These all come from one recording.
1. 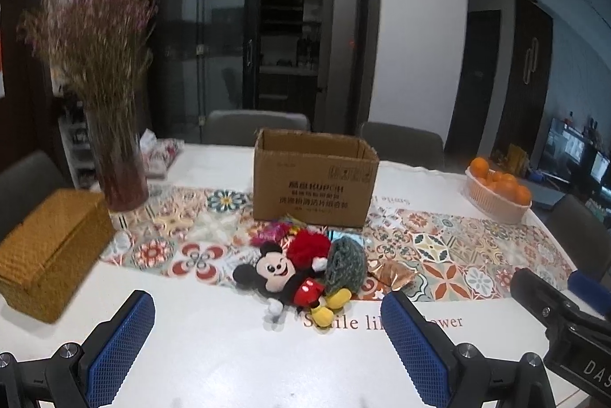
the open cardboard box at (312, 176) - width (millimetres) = 228
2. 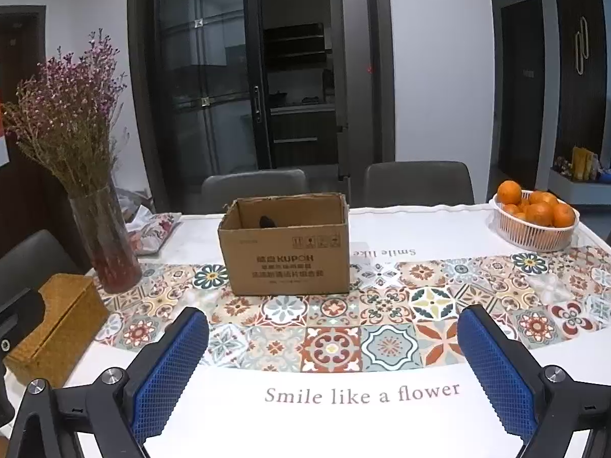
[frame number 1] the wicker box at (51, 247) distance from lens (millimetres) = 331
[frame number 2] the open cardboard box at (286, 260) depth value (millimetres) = 549
